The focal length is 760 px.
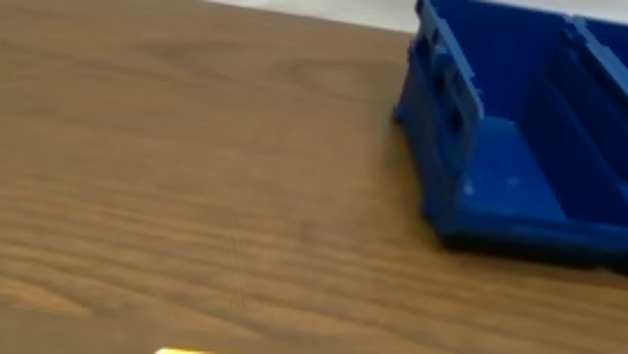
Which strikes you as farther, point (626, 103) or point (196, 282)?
point (626, 103)

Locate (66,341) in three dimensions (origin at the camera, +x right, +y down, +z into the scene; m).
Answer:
(-0.101, 0.067, 0.300)

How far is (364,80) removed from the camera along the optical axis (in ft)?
1.792

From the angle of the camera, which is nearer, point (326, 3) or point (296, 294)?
point (296, 294)

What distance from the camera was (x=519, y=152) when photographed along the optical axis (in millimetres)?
497

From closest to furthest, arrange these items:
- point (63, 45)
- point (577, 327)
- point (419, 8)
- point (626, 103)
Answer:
point (577, 327), point (626, 103), point (419, 8), point (63, 45)

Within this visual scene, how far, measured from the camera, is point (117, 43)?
0.513m

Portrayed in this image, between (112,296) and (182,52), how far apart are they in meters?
0.243

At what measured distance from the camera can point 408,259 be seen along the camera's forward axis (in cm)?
39.3

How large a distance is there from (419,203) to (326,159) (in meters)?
0.059

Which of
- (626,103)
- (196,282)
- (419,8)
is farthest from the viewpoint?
(419,8)

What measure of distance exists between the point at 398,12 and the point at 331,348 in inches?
14.00

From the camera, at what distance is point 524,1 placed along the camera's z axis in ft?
2.022

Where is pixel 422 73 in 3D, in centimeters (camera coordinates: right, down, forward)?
(6.2, -6.1, 45.1)

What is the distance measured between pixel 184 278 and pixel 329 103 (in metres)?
0.200

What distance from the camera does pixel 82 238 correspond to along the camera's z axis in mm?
350

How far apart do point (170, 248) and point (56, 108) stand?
0.134 metres

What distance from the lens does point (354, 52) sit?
58.0cm

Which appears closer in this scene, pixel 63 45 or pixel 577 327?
pixel 577 327

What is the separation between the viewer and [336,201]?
0.419 meters

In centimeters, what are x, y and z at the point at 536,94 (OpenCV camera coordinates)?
(14.0, -5.3, 50.1)

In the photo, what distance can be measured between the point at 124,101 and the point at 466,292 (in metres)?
0.227

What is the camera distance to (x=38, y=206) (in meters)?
0.361
